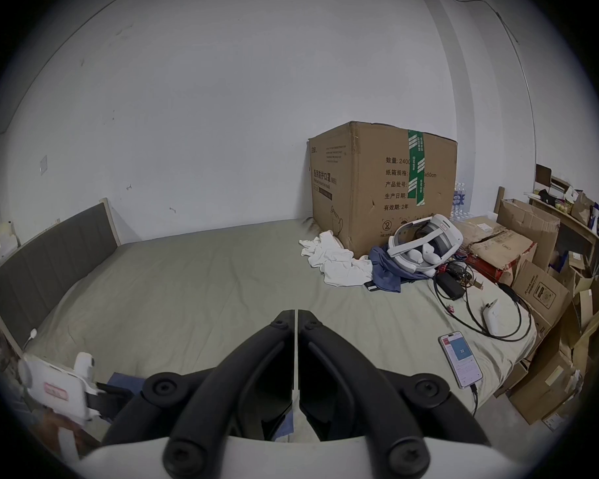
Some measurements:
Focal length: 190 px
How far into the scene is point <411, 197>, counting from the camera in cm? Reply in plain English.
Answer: It's about 60.5 cm away.
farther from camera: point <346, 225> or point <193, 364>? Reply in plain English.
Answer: My answer is point <346, 225>.
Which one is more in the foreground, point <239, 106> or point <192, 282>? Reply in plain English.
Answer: Point <192, 282>, by the look of it.
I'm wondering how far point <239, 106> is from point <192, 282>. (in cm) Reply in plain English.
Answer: It comes to 97.8 cm.
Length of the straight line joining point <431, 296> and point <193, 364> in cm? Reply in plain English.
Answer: Roughly 66.4 cm.
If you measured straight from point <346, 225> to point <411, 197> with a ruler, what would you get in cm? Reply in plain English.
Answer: 27.1 cm or so.
